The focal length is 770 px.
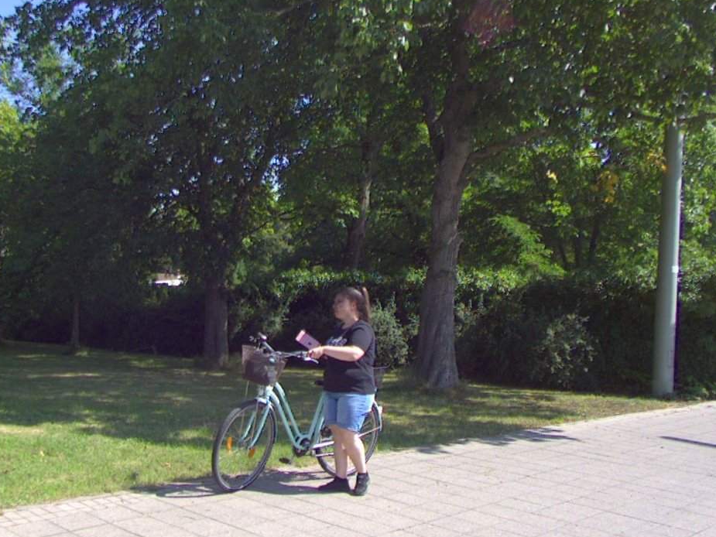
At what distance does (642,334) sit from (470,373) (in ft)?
11.1

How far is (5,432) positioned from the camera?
7122 mm

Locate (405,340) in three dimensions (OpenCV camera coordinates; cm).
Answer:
(77, 120, 1351)

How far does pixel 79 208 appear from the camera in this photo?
14.3 metres

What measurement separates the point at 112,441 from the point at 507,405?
7.13 meters

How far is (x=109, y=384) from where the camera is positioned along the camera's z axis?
1228cm

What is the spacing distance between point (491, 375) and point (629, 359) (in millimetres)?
2637

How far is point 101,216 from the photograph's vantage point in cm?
1685

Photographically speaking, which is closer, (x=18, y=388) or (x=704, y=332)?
(x=18, y=388)

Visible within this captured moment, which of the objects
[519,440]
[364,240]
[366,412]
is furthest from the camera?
[364,240]

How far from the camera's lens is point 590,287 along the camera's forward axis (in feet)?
54.8

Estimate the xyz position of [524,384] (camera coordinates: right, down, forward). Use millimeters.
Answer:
(3192, 2231, 16137)

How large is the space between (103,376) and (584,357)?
927 cm

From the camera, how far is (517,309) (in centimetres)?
1779

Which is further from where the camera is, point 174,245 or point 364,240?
point 364,240

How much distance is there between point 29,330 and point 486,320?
18.6 m

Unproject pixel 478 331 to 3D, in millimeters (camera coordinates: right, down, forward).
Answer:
(2661, 1418, 18501)

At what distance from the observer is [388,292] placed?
1984 centimetres

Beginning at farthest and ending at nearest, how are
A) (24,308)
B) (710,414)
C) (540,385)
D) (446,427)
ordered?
(24,308)
(540,385)
(710,414)
(446,427)

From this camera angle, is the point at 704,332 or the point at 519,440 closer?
the point at 519,440

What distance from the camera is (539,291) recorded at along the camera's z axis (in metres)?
18.2

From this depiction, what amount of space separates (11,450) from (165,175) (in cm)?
1038

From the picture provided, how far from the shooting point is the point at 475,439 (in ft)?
28.8
